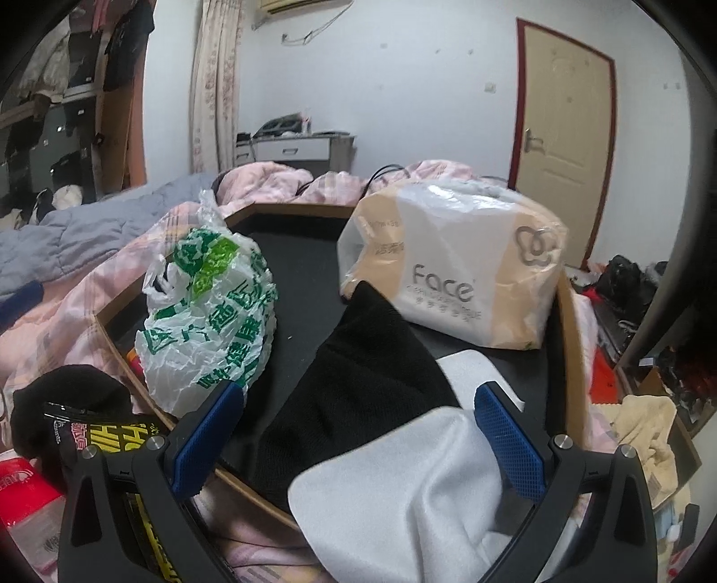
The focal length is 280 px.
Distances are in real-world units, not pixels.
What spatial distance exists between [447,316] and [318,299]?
9.0cm

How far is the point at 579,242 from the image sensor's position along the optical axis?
1.742 meters

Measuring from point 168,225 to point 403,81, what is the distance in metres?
2.146

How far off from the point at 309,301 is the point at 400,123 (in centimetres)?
211.8

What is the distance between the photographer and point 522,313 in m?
0.133

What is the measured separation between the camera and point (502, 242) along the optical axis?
133 millimetres

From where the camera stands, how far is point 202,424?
0.074 meters

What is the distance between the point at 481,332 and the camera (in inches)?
5.74

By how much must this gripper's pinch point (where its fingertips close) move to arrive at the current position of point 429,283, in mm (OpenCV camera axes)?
(42, -50, 28)

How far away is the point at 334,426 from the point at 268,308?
0.070 meters

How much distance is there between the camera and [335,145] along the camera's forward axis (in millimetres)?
1674

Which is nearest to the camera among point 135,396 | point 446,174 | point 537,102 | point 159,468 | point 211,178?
point 159,468

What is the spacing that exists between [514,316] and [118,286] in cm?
32.4

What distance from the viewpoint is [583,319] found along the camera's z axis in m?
0.171

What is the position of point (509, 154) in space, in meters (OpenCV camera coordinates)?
(1.168, -1.146, 1.621)

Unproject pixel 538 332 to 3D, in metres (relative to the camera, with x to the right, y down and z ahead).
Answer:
(0.105, 0.015, 0.133)

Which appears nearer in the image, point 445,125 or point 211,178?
point 211,178

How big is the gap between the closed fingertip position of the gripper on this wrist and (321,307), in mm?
73

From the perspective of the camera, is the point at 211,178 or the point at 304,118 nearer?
the point at 211,178

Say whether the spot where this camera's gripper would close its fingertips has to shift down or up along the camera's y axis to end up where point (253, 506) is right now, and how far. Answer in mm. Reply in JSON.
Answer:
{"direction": "down", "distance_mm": 42}

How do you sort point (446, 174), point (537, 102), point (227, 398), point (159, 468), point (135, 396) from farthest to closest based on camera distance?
point (537, 102), point (446, 174), point (135, 396), point (227, 398), point (159, 468)

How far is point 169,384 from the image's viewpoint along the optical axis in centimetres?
9.8

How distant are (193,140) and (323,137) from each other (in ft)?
2.990

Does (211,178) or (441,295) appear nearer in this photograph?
(441,295)

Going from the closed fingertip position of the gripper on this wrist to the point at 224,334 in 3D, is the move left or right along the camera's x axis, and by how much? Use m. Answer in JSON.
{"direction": "left", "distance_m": 0.062}

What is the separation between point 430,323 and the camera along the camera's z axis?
162mm

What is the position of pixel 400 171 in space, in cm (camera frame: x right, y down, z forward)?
(10.2, -30.0, 56.2)
